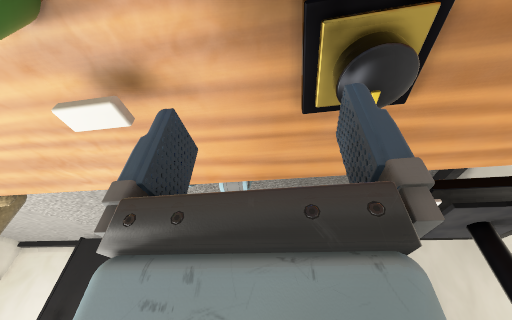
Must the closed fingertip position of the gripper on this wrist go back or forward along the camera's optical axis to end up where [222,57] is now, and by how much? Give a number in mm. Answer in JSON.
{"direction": "forward", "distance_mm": 57}

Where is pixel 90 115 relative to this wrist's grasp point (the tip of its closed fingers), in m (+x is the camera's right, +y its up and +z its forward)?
(-0.148, 0.016, 0.055)

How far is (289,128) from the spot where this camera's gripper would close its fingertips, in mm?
129

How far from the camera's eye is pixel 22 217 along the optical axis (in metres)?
2.591

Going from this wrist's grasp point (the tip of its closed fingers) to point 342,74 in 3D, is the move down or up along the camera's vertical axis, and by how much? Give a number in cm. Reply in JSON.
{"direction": "up", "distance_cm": 3.8}

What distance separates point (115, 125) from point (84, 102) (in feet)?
0.093

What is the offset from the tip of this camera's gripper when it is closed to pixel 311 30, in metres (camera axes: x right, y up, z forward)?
(0.040, 0.073, 0.026)

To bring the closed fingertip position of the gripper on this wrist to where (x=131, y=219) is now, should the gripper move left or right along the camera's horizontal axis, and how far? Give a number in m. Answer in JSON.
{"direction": "left", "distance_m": 0.044}

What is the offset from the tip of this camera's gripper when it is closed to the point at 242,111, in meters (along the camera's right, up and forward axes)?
(-0.017, 0.031, 0.104)

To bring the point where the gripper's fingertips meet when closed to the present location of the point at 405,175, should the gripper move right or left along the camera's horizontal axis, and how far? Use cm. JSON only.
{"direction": "right", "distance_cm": 4.8}

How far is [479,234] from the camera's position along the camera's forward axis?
37.8 cm

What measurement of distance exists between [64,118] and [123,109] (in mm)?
56

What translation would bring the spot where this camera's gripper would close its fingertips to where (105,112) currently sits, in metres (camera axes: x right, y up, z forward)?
(-0.132, 0.018, 0.051)

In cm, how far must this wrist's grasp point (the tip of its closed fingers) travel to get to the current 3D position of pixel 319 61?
8.5

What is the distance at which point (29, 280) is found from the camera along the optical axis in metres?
3.137

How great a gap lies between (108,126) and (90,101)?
0.081 feet

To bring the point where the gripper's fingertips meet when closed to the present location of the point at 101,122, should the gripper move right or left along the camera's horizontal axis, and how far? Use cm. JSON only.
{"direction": "left", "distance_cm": 14.3}

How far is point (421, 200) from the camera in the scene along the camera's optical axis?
0.214 ft

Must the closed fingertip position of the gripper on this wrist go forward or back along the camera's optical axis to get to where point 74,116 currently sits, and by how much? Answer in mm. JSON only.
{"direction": "forward", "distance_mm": 56}

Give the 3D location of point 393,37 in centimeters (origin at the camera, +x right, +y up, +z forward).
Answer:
(9.1, 8.1, 13.8)
